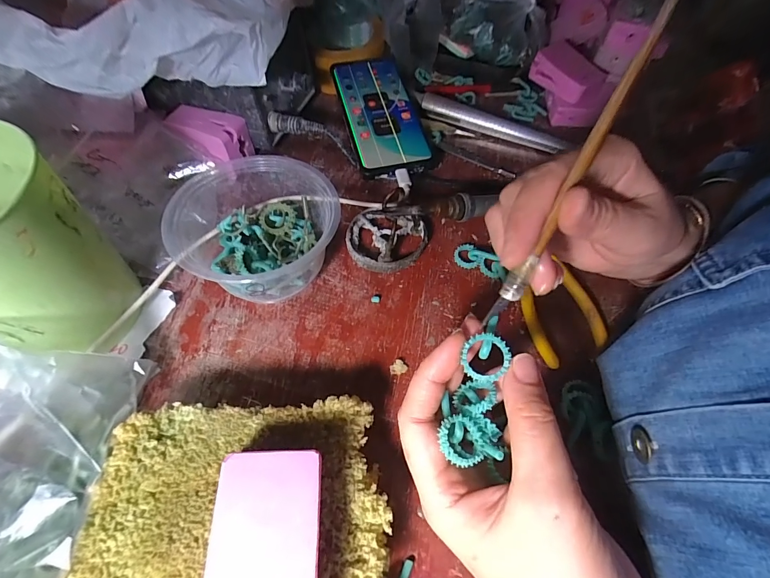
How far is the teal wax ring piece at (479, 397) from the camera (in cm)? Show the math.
Edge pixels: (498, 316), (491, 472)
True size across the line of sight: about 7.8 cm
Size in pixels = sqrt((498 - 491)^2 + (472 - 316)^2) = 156 px
Focal length: about 360 px
Distance = focal length * true size / size in pixels = 360 * 7.8 / 156 = 18.0 cm
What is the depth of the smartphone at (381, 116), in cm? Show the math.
Edge pixels: (363, 60), (399, 168)
True size across the line of sight: about 11.8 cm
Size in pixels = sqrt((399 - 363)^2 + (168 - 60)^2) = 114 px
Distance = focal length * true size / size in pixels = 360 * 11.8 / 114 = 37.3 cm
